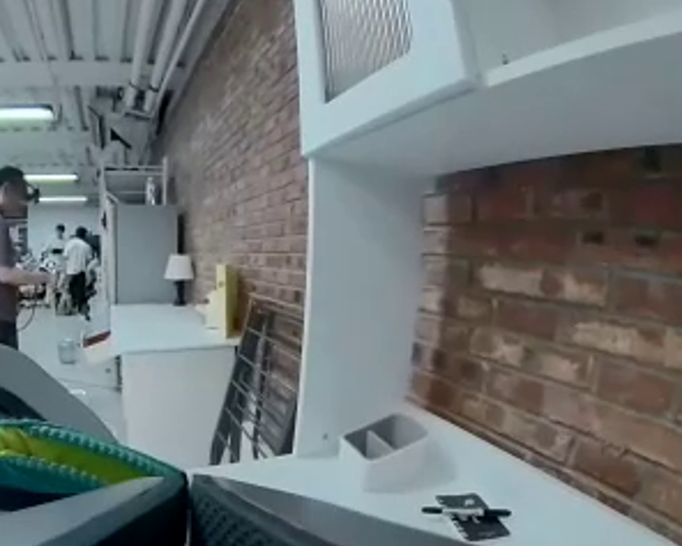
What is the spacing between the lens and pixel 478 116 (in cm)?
38.6

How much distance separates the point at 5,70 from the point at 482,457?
3.872 meters

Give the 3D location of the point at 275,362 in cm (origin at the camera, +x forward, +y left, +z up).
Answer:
(129.0, 23.5, -34.0)

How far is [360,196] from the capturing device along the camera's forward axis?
0.604 m

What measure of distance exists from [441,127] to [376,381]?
1.422ft

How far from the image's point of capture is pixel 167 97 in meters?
2.968

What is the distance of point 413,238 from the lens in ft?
2.242

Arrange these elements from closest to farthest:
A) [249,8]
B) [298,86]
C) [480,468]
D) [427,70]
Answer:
[427,70]
[480,468]
[298,86]
[249,8]

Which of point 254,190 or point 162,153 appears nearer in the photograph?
point 254,190

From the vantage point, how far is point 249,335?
1246 millimetres

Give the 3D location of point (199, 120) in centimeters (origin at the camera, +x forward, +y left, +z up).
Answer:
(214.4, 87.5, 105.5)

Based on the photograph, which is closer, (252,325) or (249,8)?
(252,325)

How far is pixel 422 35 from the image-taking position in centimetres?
34.1

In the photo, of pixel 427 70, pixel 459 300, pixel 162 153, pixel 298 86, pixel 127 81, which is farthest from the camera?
pixel 162 153

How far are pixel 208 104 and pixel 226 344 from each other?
1.519 meters

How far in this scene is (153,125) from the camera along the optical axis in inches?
129.47

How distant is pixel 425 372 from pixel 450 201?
34.2 cm

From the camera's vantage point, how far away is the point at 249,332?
1247 millimetres

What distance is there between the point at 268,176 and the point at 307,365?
0.975 metres

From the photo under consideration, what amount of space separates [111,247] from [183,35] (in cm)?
155.0

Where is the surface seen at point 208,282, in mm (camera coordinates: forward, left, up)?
(1992, 778, -47)

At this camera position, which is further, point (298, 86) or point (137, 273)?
point (137, 273)

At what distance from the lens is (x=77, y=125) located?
313.7 cm
